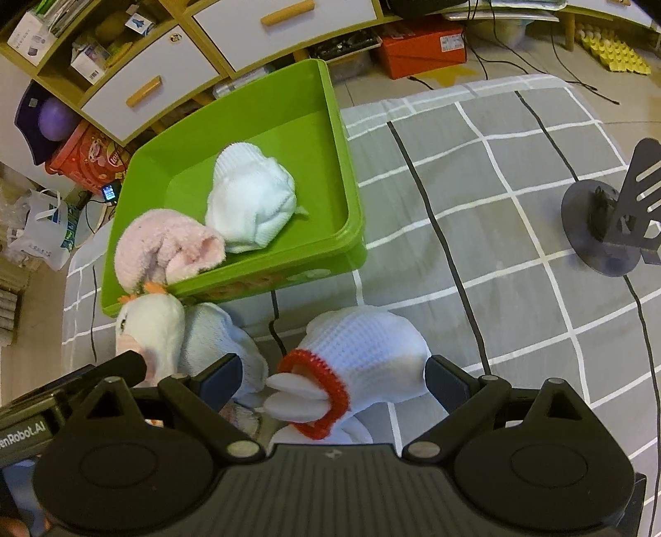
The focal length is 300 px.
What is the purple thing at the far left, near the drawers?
A purple ball or balloon
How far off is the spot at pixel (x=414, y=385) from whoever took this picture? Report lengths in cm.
about 12.5 cm
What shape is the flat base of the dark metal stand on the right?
Round, like a disc
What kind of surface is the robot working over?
It is working over a grey cloth with a grid of white lines and some black stripes.
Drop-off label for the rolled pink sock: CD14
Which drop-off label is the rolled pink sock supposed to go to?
The rolled pink sock should go to CD14.
